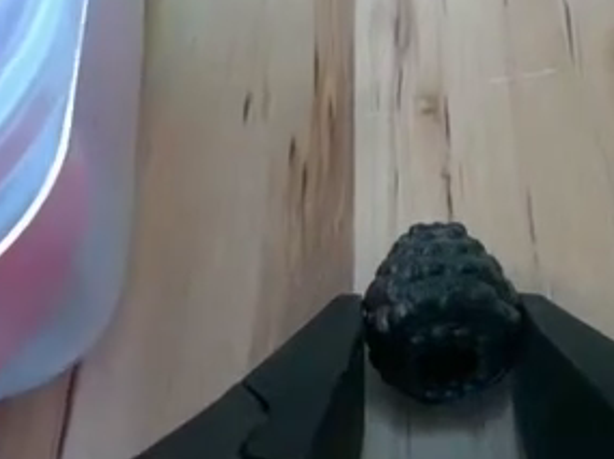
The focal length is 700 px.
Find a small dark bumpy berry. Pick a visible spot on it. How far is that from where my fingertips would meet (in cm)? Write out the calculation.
Where the fingertips would meet: at (451, 334), depth ≈ 11.0 cm
Small dark bumpy berry: at (442, 313), depth ≈ 9.3 cm
Ahead = object depth - fingertip depth = 9.3 - 11.0 = -1.7 cm
Right of the fingertips ≈ -0.3 cm
Down from the fingertips ≈ -0.6 cm
Total distance = sqrt(ahead^2 + right^2 + down^2) = sqrt((-1.7)^2 + (-0.3)^2 + (-0.6)^2) = 1.8 cm
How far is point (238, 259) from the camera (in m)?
0.120
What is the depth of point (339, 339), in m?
0.088
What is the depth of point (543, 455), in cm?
9.0
